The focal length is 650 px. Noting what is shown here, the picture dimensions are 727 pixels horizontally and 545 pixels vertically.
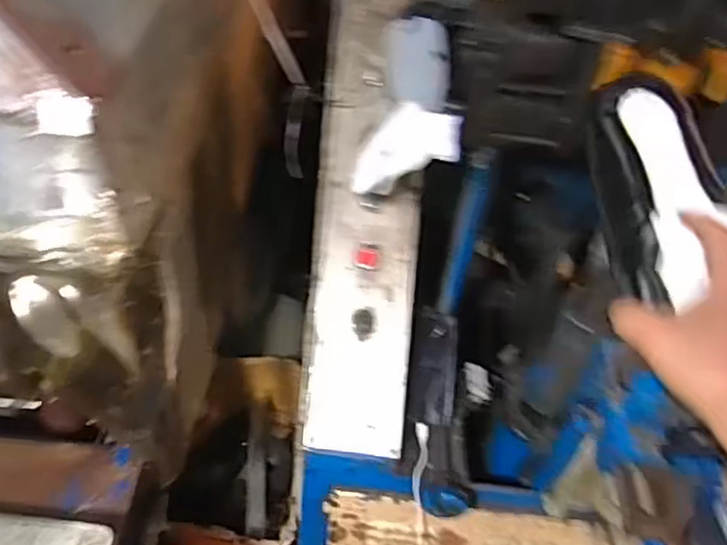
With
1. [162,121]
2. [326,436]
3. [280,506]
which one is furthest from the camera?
[280,506]

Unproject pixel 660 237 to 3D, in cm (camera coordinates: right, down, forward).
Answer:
(21.7, -2.7, 52.1)

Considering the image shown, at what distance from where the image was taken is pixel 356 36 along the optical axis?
3.241ft

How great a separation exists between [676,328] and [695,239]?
0.068 meters

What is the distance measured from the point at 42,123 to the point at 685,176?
0.487 m

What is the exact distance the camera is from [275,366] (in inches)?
53.10

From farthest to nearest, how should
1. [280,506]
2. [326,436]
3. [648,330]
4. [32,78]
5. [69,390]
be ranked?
1. [280,506]
2. [326,436]
3. [69,390]
4. [648,330]
5. [32,78]

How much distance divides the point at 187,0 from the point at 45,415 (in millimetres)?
542

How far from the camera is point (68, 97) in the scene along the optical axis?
17.84 inches

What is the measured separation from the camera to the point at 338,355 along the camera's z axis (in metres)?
0.913

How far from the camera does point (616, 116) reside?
56.1cm

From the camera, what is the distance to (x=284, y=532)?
3.583 feet

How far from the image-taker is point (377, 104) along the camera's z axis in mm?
911

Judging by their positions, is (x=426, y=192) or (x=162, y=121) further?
(x=426, y=192)

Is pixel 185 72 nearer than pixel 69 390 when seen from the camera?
Yes

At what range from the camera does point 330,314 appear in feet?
3.003

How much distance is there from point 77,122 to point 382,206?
1.774 ft

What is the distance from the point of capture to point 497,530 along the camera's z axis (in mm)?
990

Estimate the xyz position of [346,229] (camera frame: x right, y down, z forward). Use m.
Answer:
(-0.028, -0.061, 0.932)

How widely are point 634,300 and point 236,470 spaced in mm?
874

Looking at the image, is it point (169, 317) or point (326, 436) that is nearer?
point (169, 317)

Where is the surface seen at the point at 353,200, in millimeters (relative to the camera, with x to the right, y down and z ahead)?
(-19, -104, 939)

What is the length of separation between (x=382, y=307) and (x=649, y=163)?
44.5 cm
